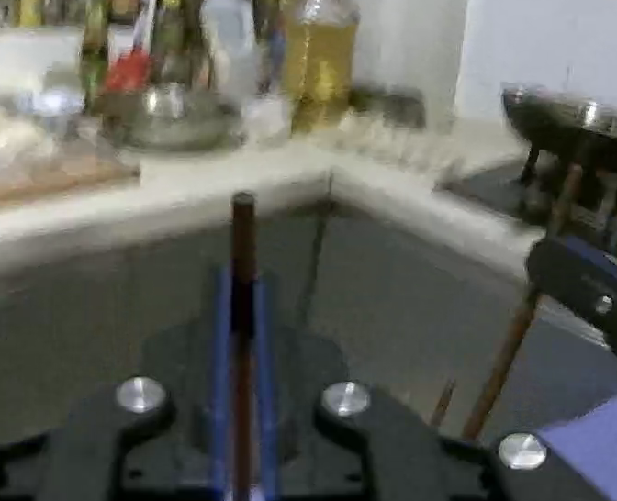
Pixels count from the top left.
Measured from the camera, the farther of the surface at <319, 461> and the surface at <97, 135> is the surface at <97, 135>.
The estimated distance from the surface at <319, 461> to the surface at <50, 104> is 83.2 cm.
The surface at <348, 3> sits 102.8 cm from the camera.
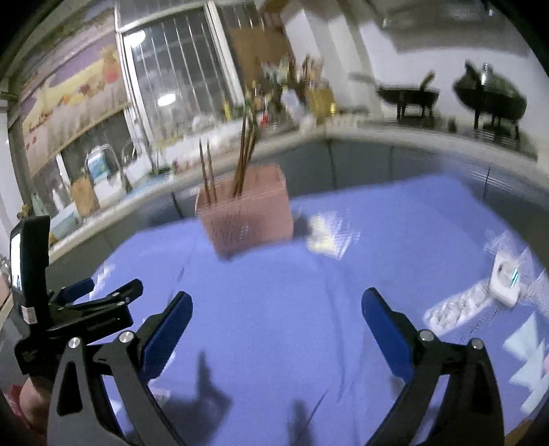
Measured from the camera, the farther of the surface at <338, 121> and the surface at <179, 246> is the surface at <338, 121>.
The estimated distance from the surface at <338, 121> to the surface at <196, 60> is 117.5 cm.
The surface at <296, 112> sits 106.7 cm from the camera.
